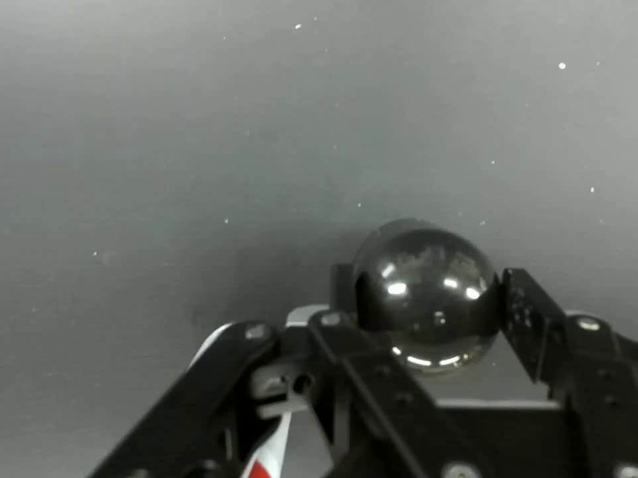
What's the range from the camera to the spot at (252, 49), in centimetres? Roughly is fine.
Approx. 22 centimetres.
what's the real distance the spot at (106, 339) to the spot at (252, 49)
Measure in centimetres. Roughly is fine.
Approx. 16 centimetres.
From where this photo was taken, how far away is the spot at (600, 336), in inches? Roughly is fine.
Approx. 5 inches.
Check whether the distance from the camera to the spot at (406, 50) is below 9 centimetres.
No.
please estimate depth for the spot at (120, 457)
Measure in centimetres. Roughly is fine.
Approx. 8 centimetres.
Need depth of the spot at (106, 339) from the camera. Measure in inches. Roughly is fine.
Approx. 10 inches.
